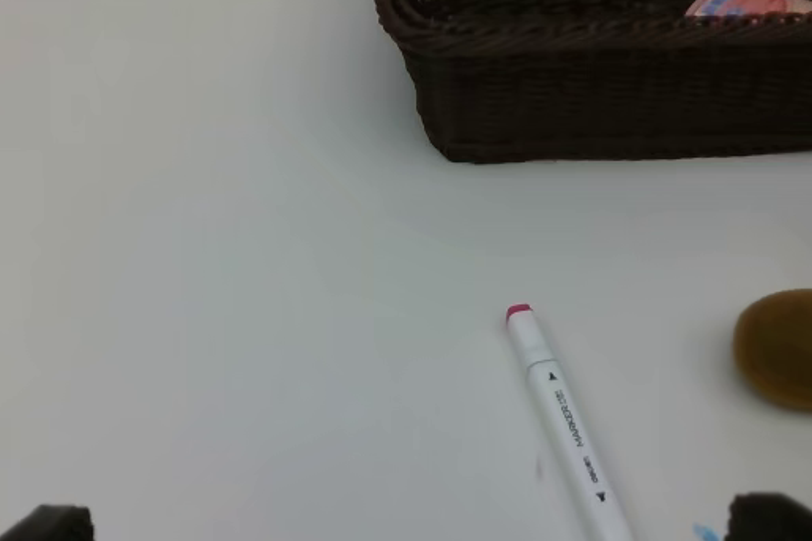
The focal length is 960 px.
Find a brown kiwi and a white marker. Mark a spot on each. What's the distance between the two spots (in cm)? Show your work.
Brown kiwi: pixel (811, 350), depth ≈ 42.8 cm
White marker: pixel (579, 455), depth ≈ 40.6 cm
Difference in the image plane ≈ 11.5 cm
Depth difference = 42.8 - 40.6 = 2.2 cm
Distance = sqrt(difference in the image plane^2 + depth difference^2) = sqrt(11.5^2 + 2.2^2) = 11.7 cm
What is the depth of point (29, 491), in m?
0.412
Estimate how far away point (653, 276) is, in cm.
49.4
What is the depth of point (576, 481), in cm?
40.0
